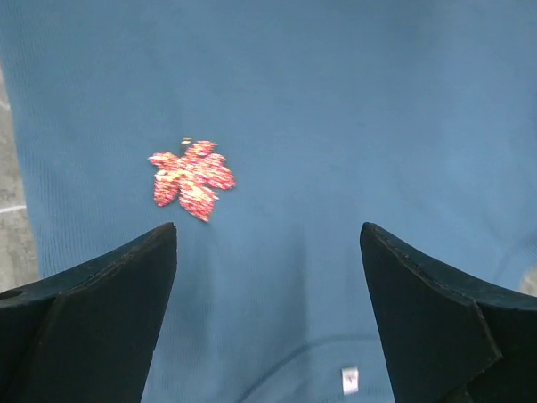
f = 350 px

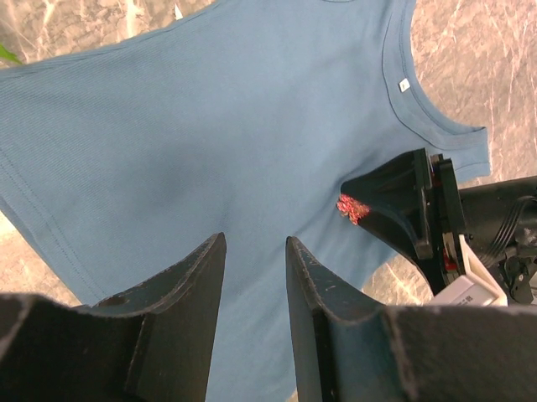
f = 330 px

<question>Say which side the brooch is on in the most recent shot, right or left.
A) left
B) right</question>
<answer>B</answer>
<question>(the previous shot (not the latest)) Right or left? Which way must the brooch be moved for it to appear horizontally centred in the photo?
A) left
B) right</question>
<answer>B</answer>
